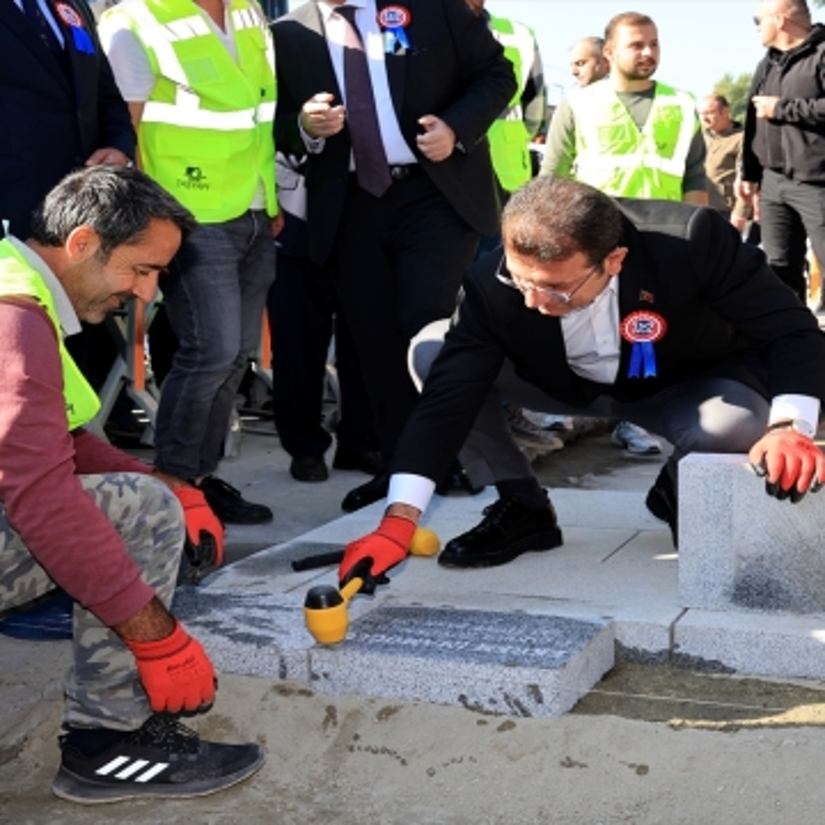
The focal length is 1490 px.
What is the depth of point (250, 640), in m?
3.711
